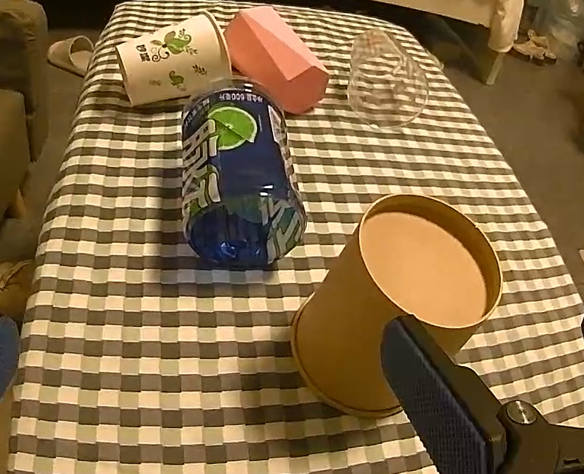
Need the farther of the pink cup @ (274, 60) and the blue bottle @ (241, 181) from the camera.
the pink cup

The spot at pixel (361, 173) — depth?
35.1 centimetres

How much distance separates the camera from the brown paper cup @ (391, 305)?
17.2 centimetres

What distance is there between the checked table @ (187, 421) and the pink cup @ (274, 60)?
28.1 centimetres

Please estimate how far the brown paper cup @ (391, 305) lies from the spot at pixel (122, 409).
13.6 centimetres

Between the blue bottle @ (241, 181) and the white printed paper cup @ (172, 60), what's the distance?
15.0 centimetres

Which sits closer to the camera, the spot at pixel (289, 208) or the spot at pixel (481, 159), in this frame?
the spot at pixel (289, 208)

